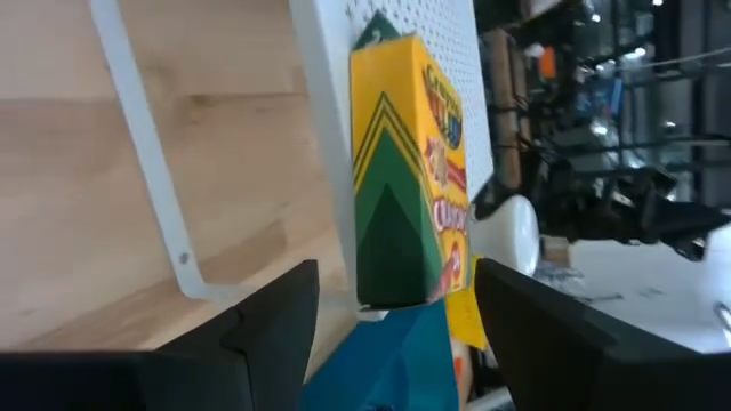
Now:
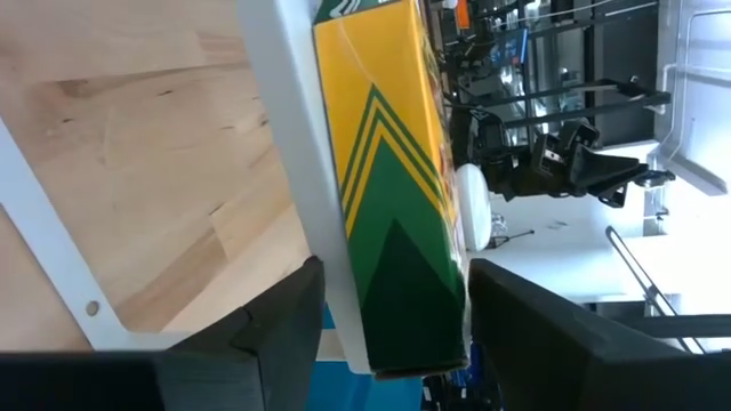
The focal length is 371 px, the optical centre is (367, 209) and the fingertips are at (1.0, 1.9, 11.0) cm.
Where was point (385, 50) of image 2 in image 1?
[393, 69]
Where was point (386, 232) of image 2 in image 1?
[381, 192]
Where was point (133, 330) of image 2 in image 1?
[208, 282]
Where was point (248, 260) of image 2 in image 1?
[304, 255]
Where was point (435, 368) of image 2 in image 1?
[407, 304]
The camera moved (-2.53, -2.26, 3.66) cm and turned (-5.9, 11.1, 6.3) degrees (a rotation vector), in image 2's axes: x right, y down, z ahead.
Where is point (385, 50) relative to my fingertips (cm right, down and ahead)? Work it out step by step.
Match in image 1: (393, 69)
Lens distortion: small
With the camera's turn undone = (393, 69) rotated by (5.9, -11.1, -6.3) degrees = (302, 24)
Shift in x = 302 - 385 = -83 px
Pixels from centre = 302 - 367 = -65 px
Depth = (focal length · move right - pixels from centre · move ahead) / shift = (371 · (-2.53) - (-65) · 3.66) / (-83) = (-938.63 - (-237.9)) / (-83) = -700.73 / (-83) = 8.4 cm
Right of the camera = (x - centre x) · depth / focal length = (385 - 367) · 8.4 / 371 = 0.4 cm
Down from the camera = (y - centre y) · depth / focal length = (50 - 209) · 8.4 / 371 = -3.6 cm
Offset = (right, down, depth) - fingertips = (0.4, -3.6, 8.4) - (1.0, 1.9, 11.0) = (-0.6, -5.5, -2.6) cm
Would the fingertips close on that exact spot? no
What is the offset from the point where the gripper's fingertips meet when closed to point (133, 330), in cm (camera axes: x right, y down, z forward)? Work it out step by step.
Match in image 1: (208, 282)
Lens distortion: small
With the camera's turn undone = (208, 282) rotated by (5.9, -11.1, -6.3) degrees = (126, 271)
Shift in y = 271 - 330 = -59 px
Pixels from centre = 271 - 209 = 62 px
Depth = (focal length · move down - pixels from centre · move ahead) / shift = (371 · (-2.26) - 62 · 3.66) / (-59) = (-838.46 - 226.92) / (-59) = -1065.38 / (-59) = 18.1 cm
Right of the camera ≈ -11.6 cm
Down from the camera ≈ 6.0 cm
Offset = (right, down, depth) - fingertips = (-11.6, 6.0, 18.1) - (1.0, 1.9, 11.0) = (-12.6, 4.1, 7.1) cm
Would the fingertips close on that exact spot? no
